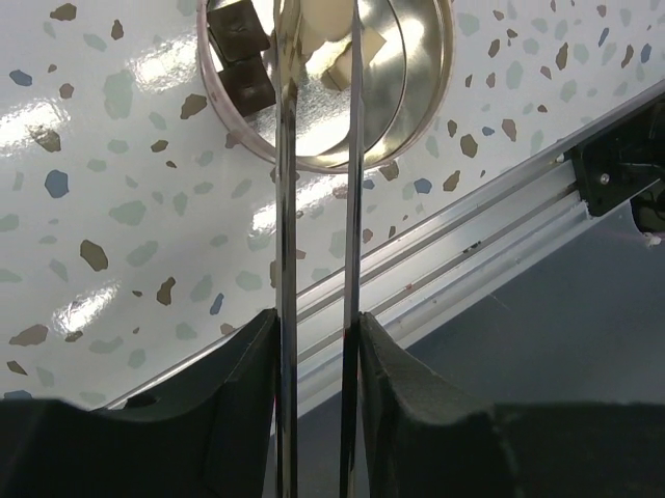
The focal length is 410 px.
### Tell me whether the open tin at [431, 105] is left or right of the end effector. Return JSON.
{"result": "right"}

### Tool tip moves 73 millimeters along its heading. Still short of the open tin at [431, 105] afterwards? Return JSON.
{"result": true}

